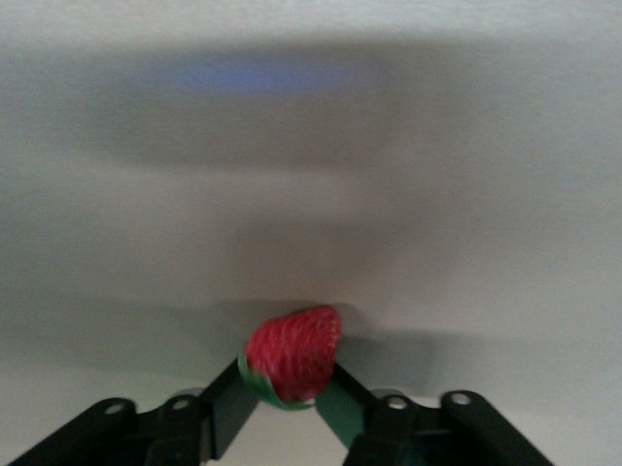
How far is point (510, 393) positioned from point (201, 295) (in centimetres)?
12.2

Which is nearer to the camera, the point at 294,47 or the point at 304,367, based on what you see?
the point at 294,47

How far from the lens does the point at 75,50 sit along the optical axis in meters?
0.104

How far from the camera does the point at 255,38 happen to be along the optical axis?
0.317 feet

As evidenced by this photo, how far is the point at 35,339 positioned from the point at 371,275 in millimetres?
148

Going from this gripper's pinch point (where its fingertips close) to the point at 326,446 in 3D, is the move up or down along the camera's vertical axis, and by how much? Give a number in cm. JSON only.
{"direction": "down", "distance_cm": 3.6}

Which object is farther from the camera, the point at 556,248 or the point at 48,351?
the point at 48,351

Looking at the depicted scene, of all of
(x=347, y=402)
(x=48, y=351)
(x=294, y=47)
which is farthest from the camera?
(x=48, y=351)

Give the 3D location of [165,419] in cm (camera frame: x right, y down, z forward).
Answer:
(-4.2, 5.3, 10.6)

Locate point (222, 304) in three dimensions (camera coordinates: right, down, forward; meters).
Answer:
(-0.034, 0.026, 0.139)

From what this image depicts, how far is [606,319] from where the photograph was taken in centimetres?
12.1

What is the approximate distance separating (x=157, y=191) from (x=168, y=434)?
71 mm

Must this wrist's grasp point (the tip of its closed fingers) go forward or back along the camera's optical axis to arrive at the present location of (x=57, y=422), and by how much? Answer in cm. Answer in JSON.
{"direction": "forward", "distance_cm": 2.5}

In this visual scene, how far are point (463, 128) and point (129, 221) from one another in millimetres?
109

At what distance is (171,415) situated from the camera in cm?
11.0

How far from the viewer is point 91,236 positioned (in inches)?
5.22

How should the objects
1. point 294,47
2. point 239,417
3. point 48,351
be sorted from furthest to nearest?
1. point 48,351
2. point 239,417
3. point 294,47

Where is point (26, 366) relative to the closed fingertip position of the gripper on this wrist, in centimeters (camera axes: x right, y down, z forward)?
(-12.1, 0.1, 0.8)

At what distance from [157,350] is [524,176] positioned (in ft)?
0.485

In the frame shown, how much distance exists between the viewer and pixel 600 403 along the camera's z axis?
137 mm

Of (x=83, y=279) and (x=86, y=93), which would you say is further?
(x=83, y=279)

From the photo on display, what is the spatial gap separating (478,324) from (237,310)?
8.6 centimetres

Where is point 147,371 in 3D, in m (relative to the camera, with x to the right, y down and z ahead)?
(-0.072, 0.059, 0.162)

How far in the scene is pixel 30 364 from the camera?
6.71 inches

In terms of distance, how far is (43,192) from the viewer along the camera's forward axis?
0.127m

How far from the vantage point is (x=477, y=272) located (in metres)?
0.119

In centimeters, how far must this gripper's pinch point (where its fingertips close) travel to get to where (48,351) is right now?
10.7
